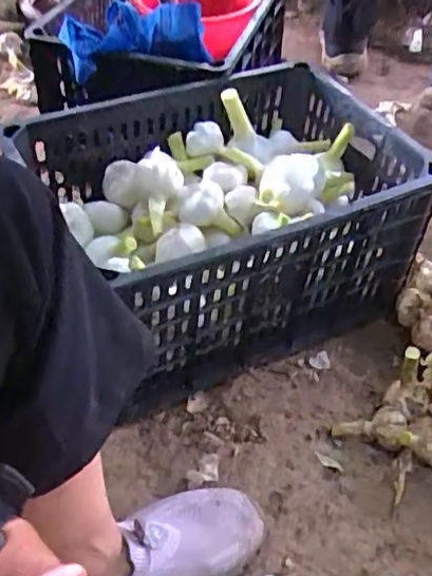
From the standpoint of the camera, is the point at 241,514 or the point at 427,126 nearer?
the point at 241,514

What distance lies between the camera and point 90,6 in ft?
3.143

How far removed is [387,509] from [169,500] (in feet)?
0.742

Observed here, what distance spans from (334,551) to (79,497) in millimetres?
272

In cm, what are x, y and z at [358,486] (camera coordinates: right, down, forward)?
(15.1, 21.1, 65.0)

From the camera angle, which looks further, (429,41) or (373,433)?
(429,41)

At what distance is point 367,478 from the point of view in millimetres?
658

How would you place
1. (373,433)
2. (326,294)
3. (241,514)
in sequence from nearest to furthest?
(241,514) → (373,433) → (326,294)

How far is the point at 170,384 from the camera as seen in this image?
29.50 inches

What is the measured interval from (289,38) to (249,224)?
23.50 inches

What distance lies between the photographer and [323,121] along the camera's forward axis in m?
0.811

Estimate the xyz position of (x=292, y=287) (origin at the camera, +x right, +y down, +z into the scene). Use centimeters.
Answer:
(8.7, 0.0, 71.1)

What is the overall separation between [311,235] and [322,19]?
99.4 cm

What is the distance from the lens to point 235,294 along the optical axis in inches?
25.69

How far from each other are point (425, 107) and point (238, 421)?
25.95 inches

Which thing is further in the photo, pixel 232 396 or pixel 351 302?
pixel 351 302

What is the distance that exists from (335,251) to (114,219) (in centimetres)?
28.3

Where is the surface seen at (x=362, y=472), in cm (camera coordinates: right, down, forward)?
(15.8, 19.9, 66.3)

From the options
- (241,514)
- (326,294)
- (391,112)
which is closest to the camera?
(241,514)

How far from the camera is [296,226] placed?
0.604 meters

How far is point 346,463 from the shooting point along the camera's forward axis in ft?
2.204

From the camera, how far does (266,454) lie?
2.233 feet

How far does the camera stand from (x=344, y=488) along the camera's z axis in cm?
64.9
